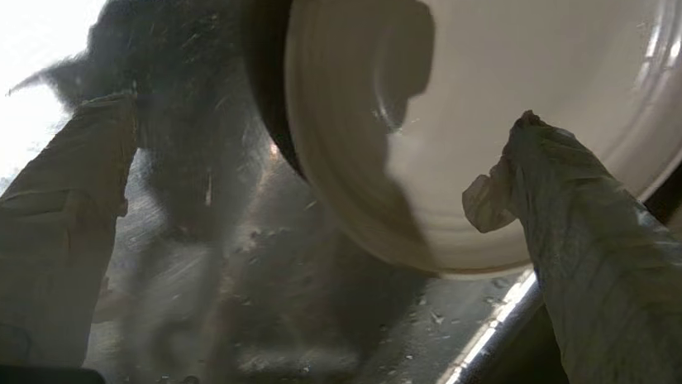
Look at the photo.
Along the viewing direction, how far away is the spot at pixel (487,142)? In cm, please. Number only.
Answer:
25.2
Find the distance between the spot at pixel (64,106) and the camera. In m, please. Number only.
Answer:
0.188
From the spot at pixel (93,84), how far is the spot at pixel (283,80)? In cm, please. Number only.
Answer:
7.4
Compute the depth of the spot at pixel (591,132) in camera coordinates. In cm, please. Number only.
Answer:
26.4
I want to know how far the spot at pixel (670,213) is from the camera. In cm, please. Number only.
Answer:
27.0
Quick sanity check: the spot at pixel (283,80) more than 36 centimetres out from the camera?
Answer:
no
